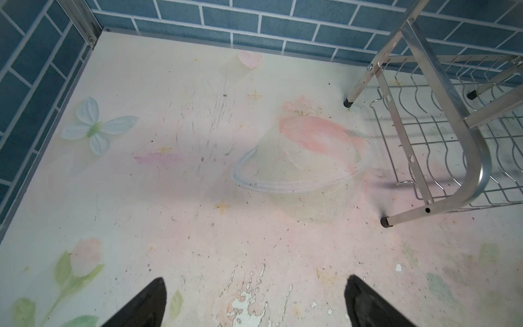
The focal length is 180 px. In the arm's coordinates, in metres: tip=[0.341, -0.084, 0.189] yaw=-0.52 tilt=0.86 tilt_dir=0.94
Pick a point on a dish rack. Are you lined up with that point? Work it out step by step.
Dish rack: pixel (455, 120)
Spot straight below the gripper: (240, 263)
Gap right in the picture ≈ 0.211 m
Gap up in the picture ≈ 0.129 m
Picture right, in the arm's axes = (cos(yaw), sin(yaw)) = (cos(-0.52), sin(-0.52)) = (0.868, -0.497)
Picture up, in the arm's axes = (-sin(yaw), cos(yaw)) = (0.497, 0.868)
Move = gap right × picture right + gap up × picture up = 0.211 × (0.868, -0.497) + 0.129 × (0.497, 0.868) = (0.247, 0.007) m
Goal = tip + move = (0.341, -0.084) + (0.247, 0.007) = (0.588, -0.077) m
Distance to move = √(0.247² + 0.007²) = 0.247 m
Lined up (within 0.02 m)? 0.247 ≥ 0.02, so no
